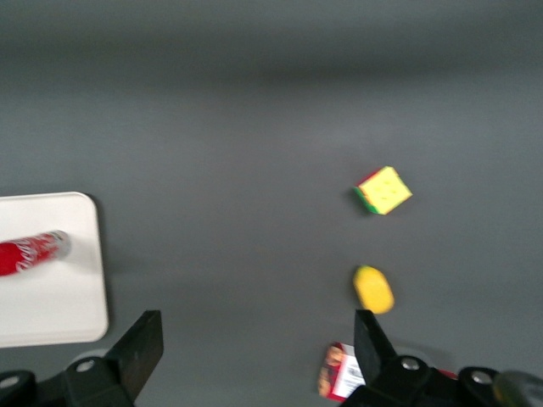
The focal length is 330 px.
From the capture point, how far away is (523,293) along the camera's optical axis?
579 millimetres

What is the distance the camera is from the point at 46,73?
1.833 feet

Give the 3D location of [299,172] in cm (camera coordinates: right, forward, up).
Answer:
(4.1, 56.8, 5.4)

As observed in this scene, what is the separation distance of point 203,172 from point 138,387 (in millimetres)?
472

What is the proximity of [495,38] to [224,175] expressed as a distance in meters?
0.522

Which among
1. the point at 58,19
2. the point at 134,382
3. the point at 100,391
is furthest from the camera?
the point at 58,19

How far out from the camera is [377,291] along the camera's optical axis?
532mm

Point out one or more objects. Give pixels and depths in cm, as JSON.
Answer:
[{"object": "coke bottle", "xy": [30, 253], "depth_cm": 46.4}, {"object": "tray", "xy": [51, 305], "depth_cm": 58.1}]

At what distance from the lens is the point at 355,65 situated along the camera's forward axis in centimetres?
55.8

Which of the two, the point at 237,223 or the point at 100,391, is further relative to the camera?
the point at 237,223

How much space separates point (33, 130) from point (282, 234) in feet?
1.548

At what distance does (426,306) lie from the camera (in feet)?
1.905

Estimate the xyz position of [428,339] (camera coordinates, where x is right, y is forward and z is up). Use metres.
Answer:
(0.275, 0.584, -0.245)

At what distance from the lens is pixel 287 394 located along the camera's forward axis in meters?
0.590

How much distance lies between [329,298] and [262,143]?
298 millimetres

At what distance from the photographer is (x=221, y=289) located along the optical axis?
1.902ft

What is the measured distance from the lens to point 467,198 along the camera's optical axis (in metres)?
0.570
